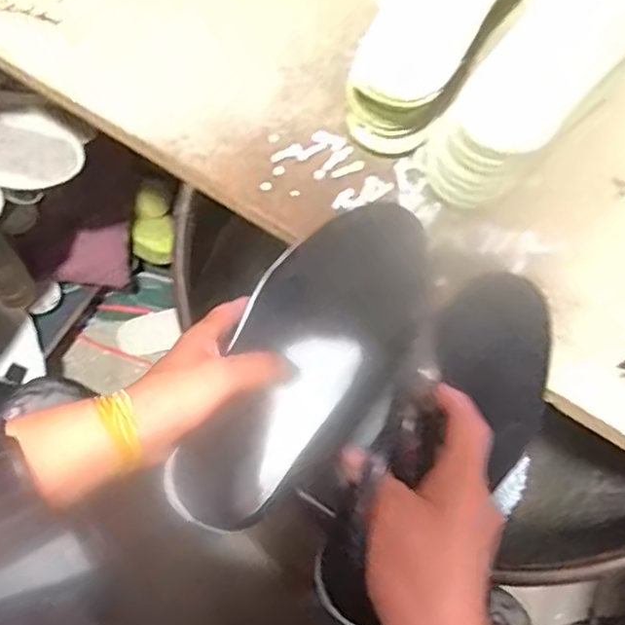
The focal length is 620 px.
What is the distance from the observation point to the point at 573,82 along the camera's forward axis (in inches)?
20.52

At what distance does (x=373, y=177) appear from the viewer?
51.4 centimetres

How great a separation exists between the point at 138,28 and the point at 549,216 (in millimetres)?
443

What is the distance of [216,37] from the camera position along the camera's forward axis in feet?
2.342

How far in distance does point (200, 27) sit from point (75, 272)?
0.463 m

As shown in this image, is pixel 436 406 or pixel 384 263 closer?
pixel 436 406

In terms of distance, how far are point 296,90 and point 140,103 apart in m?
0.261

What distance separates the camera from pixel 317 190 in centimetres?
50.6

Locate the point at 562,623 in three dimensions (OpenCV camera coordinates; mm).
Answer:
(404, 511, 985)

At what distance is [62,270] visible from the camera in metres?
0.987

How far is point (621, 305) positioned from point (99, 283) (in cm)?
79.6

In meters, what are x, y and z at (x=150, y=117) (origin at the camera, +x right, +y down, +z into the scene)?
(-0.192, -0.220, 0.740)

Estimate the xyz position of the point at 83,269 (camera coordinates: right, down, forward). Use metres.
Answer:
(-0.380, -0.067, 1.000)

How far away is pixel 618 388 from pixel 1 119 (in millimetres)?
712

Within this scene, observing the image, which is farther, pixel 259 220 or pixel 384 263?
pixel 259 220

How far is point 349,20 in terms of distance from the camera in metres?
0.545

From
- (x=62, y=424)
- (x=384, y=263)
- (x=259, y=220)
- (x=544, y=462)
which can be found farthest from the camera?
(x=544, y=462)

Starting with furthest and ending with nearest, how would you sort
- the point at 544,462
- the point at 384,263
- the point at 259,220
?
the point at 544,462 > the point at 259,220 > the point at 384,263

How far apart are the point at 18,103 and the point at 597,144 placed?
0.622 metres

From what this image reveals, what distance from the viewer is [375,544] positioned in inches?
10.76

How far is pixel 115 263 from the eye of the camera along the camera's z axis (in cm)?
102.4

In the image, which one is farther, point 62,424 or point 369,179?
point 369,179

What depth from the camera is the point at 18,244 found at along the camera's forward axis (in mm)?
953
